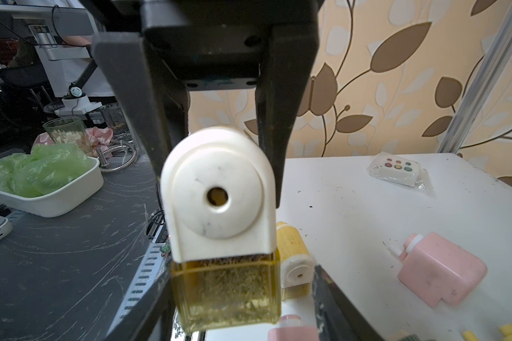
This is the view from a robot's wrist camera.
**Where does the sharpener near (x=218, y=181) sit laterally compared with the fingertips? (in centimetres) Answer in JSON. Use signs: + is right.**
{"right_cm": -1.1}

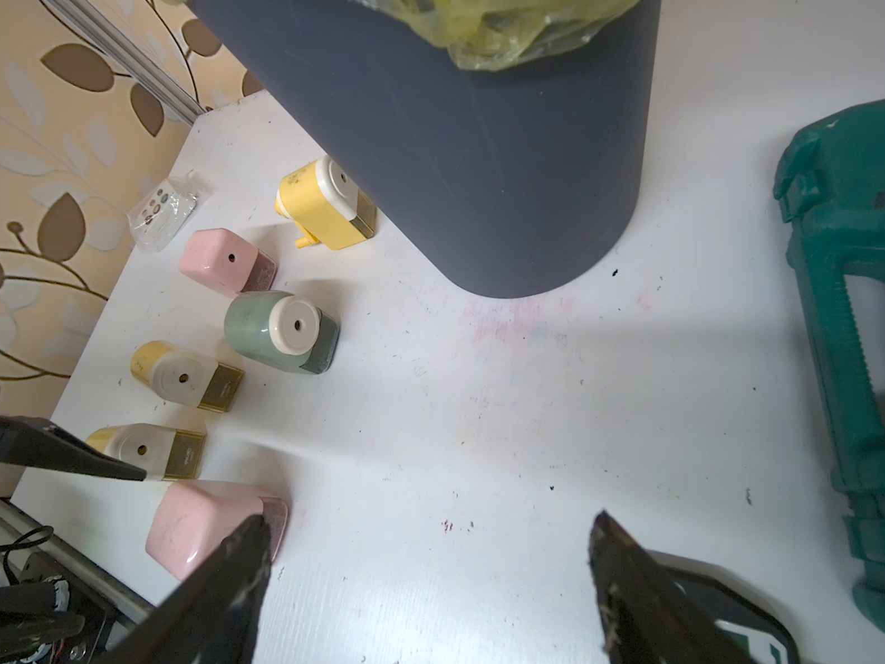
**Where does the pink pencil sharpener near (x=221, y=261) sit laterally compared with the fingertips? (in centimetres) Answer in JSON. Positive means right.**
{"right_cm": -23.0}

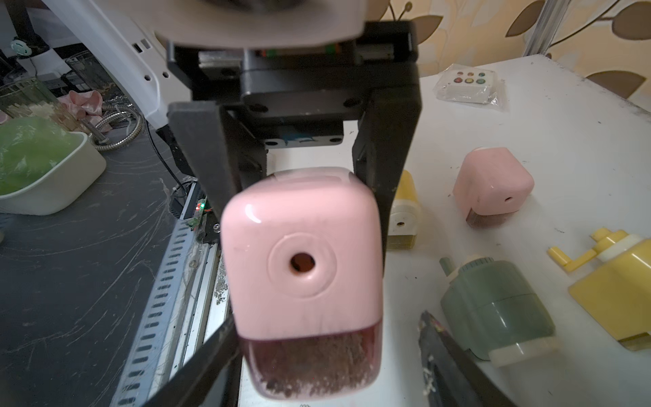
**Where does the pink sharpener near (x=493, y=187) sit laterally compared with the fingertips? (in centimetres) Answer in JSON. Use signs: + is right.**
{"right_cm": 18.1}

